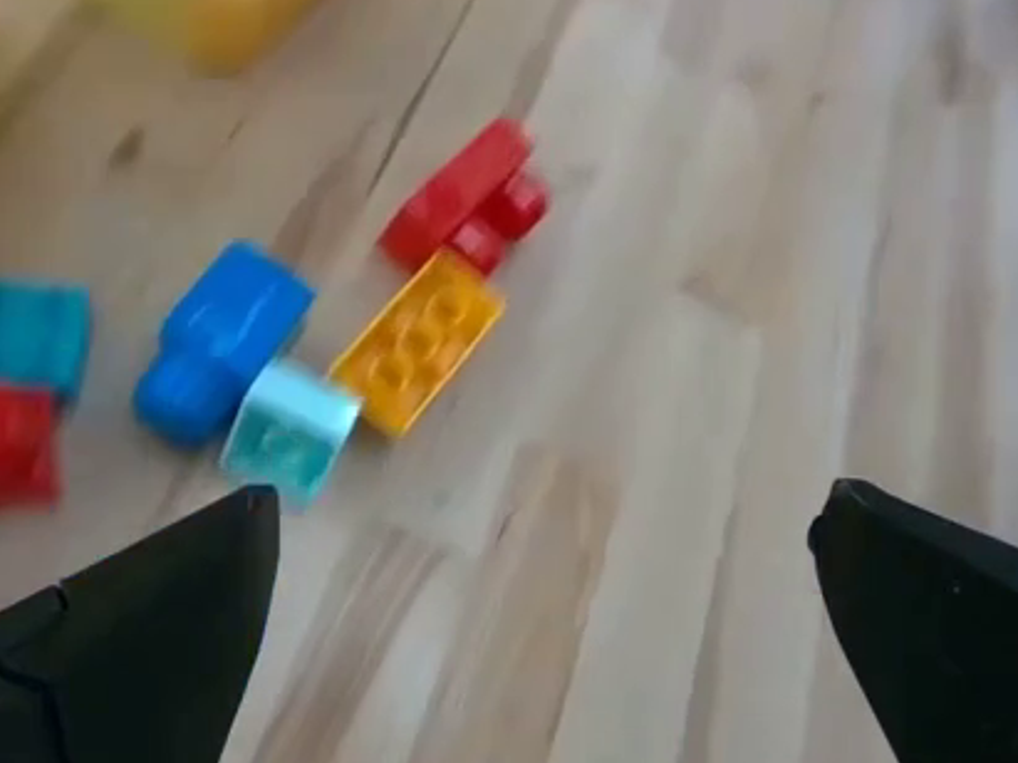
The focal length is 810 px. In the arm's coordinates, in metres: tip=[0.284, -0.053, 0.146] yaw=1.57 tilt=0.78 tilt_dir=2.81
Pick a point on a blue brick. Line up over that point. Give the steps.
Blue brick: at (28, 318)
Spot straight below the gripper: (348, 617)
Error right in the image ≈ -0.103 m
Error up in the image ≈ 0.080 m
Image right, in the arm's axes = (cos(yaw), sin(yaw)) = (cos(1.57), sin(1.57)) = (0.001, 1.000)
Image up, in the arm's axes = (-sin(yaw), cos(yaw)) = (-1.000, 0.001)
Move = error right × image right + error up × image up = -0.103 × (0.001, 1.000) + 0.080 × (-1.000, 0.001) = (-0.080, -0.103) m
Target = tip + move = (0.284, -0.053) + (-0.080, -0.103) = (0.204, -0.156) m
Length of the move = √((-0.080)² + (-0.103)²) = 0.130 m
Lined up to begin with (within 0.02 m)? 0.130 ≥ 0.02, so no
